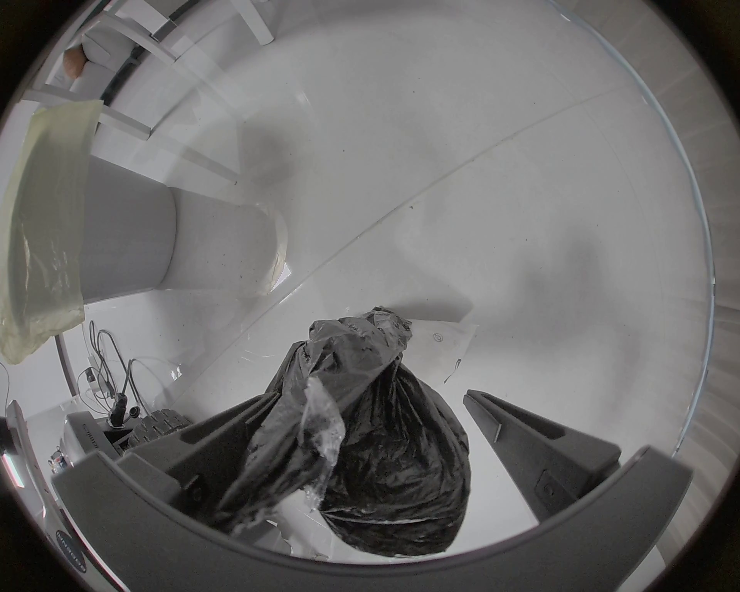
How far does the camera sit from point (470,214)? 0.187 metres
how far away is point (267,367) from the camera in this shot 0.232 metres
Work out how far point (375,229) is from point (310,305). 0.108 metres
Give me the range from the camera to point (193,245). 0.213 metres
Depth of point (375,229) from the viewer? 0.202 metres
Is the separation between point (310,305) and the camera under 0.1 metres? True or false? false
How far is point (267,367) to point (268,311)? 0.072 metres
